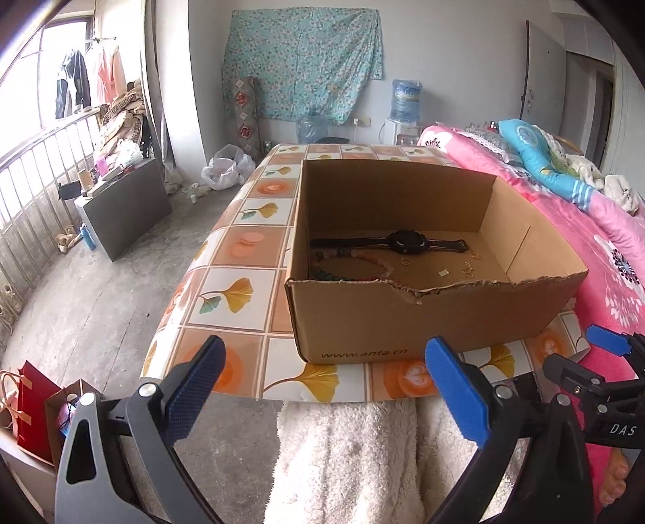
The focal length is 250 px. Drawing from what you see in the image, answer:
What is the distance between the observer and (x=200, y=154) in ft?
4.887

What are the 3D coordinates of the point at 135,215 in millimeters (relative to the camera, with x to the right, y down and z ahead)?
(-1083, -324, 1103)

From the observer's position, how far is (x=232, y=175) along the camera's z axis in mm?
1494

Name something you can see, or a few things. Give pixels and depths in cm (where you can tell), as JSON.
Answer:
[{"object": "bead bracelet", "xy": [355, 260]}, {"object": "black watch", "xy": [407, 241], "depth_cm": 31.9}, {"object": "cardboard box", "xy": [403, 319], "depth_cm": 16.1}]

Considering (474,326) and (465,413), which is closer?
(465,413)

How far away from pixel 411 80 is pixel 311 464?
2230 mm

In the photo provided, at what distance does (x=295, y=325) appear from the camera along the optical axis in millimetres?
169

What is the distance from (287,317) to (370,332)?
0.108 meters

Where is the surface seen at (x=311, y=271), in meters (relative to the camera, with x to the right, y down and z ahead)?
(-0.014, 0.000, 0.296)

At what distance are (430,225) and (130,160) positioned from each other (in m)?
1.630

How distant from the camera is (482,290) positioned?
0.462 ft

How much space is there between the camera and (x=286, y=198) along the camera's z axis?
439 mm

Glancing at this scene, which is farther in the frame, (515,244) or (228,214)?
(228,214)

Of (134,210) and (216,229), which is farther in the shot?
(134,210)

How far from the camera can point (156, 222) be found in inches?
49.92

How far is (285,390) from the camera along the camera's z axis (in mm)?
198

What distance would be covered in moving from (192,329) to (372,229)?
0.277 metres

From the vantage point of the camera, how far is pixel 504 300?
0.153 m
